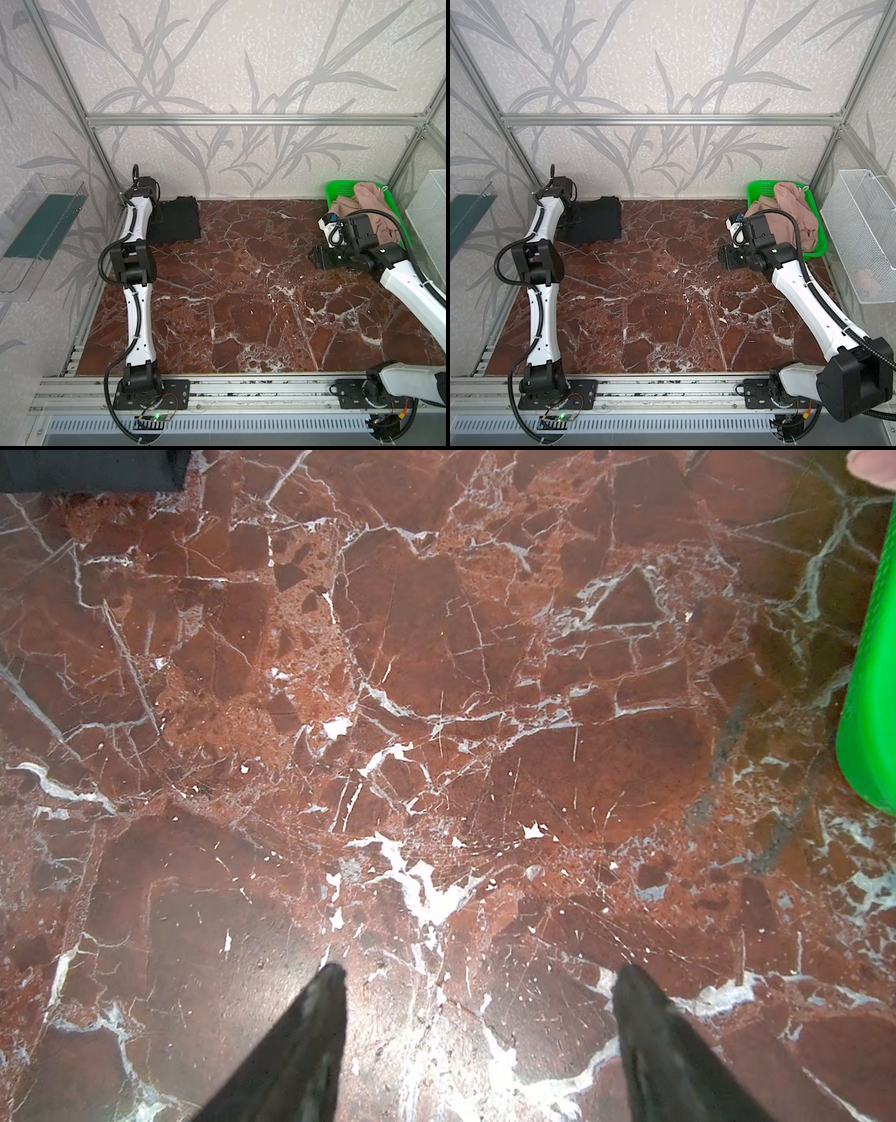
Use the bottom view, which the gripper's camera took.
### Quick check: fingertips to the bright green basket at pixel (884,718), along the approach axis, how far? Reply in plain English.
The forward distance from the fingertips along the tool axis to the bright green basket at pixel (884,718) is 9.2cm.

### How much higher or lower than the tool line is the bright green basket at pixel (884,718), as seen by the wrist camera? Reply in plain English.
Relative to where the jaws point in the wrist view, the bright green basket at pixel (884,718) is 1.5cm up.

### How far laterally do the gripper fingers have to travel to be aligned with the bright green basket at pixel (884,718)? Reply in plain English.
The side-to-side move that centers the gripper on the bright green basket at pixel (884,718) is 16.0cm to the right.

